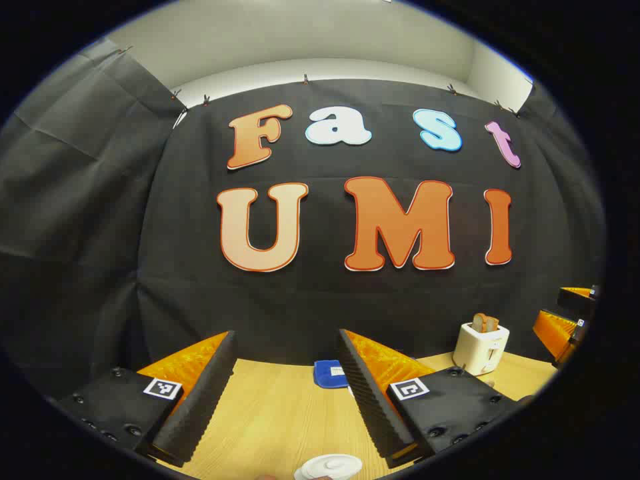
Query: Could you check which is nearer to the camera, pixel [397, 321] or pixel [197, 125]?
Result: Pixel [397, 321].
Query: How far away does pixel [268, 145] sit from the point where this was shot?
Result: 70.6cm.
Query: distance camera pixel [231, 399]
Result: 36.2cm.
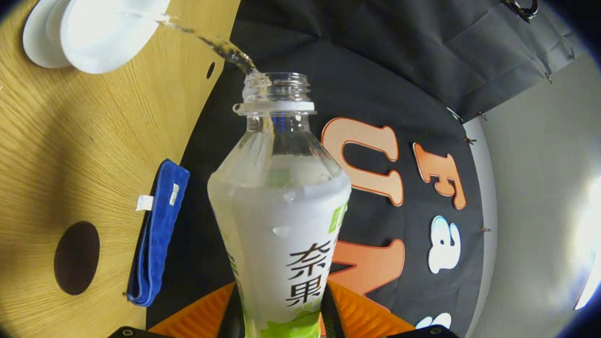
Query: Could you check which is nearer to the camera, pixel [371, 205] or pixel [364, 122]?
Result: Pixel [371, 205].
Query: How far away does pixel [319, 175] sit from the point where this was shot?
Result: 7.8cm.
Query: distance camera pixel [370, 34]
Result: 72.3cm.
